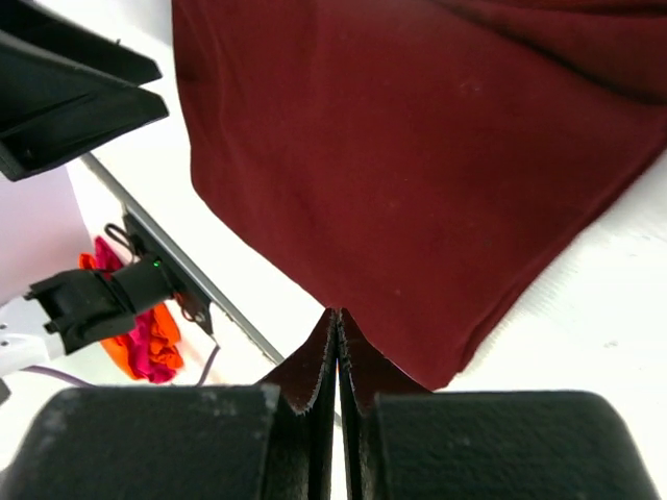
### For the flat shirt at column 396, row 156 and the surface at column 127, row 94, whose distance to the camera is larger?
The farther one is the surface at column 127, row 94.

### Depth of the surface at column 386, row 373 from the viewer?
I'd estimate 8.7 centimetres.

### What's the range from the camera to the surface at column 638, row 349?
It's 16.8 centimetres away.

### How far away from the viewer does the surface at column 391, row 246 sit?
The depth is 22.0 centimetres.

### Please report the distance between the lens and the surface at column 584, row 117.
13.2 centimetres from the camera.

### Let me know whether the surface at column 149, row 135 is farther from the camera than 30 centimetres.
yes

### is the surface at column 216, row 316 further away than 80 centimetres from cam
no

